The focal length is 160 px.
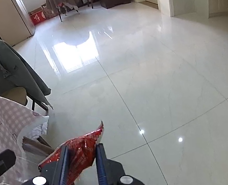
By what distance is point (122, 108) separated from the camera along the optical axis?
121.9 centimetres

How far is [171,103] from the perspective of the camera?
45.94 inches

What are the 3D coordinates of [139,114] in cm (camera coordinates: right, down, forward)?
(19.1, 15.1, 115.6)

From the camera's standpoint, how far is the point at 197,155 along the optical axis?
85.3cm

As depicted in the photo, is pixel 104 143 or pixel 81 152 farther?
pixel 104 143

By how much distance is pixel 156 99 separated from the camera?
122.6 centimetres

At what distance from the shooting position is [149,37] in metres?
1.945

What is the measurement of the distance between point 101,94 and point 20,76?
26.58 inches

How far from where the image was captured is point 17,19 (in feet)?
9.092

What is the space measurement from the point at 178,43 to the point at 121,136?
1338 millimetres

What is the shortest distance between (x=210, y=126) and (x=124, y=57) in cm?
110.9

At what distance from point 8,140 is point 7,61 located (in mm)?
689

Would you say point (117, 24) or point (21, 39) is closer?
point (117, 24)

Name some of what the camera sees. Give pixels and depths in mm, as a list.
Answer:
- red snack wrapper (79,157): 107 mm

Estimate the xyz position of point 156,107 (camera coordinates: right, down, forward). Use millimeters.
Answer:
(318, 106, 1167)

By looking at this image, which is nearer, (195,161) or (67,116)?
(195,161)

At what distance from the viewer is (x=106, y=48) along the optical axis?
1921 mm

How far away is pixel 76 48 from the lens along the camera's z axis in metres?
2.082
